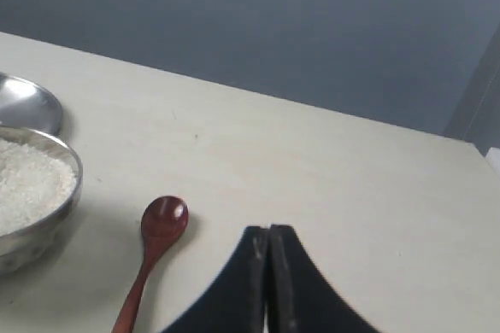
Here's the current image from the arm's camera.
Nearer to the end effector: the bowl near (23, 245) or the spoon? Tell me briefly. The bowl is the closer one.
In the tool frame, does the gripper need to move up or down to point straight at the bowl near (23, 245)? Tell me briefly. Shift down.
